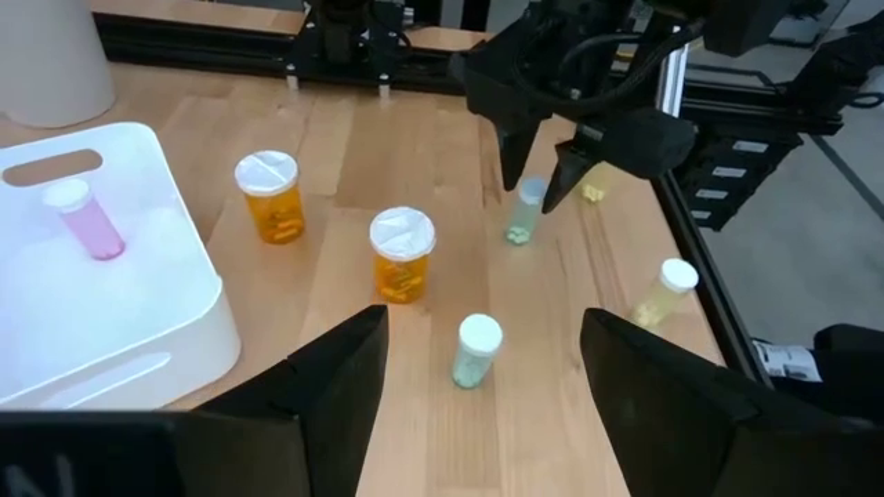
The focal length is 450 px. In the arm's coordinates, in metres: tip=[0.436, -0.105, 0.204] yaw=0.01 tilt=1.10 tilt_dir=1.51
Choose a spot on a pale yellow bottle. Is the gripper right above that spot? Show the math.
Pale yellow bottle: at (665, 289)
Spot straight below the gripper: below the image
Gap right in the image ≈ 0.172 m
Gap up in the image ≈ 0.144 m
Image right, in the arm's axes = (cos(yaw), sin(yaw)) = (cos(0.01), sin(0.01)) = (1.000, 0.010)
Image up, in the arm's axes = (-sin(yaw), cos(yaw)) = (-0.010, 1.000)
Move = gap right · image right + gap up · image up = 0.172 · (1.000, 0.010) + 0.144 · (-0.010, 1.000) = (0.171, 0.146) m
New position = tip + move = (0.436, -0.105) + (0.171, 0.146) = (0.607, 0.041) m
Length of the move = √(0.171² + 0.146²) = 0.225 m
Lined up (within 0.02 m)? 0.225 ≥ 0.02, so no
